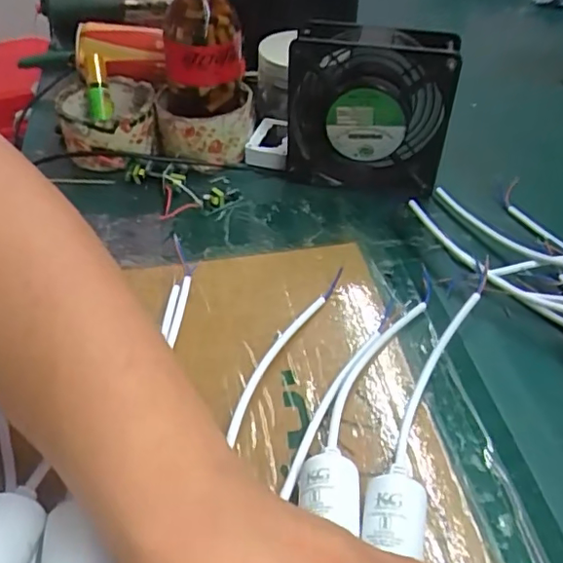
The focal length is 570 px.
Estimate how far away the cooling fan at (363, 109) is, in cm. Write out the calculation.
Edge pixels: (288, 106), (453, 106)
True size ≈ 12.8 cm
Size in pixels = 453 - 288 = 165 px
Depth = focal length * true size / size in pixels = 570 * 12.8 / 165 = 44.2 cm
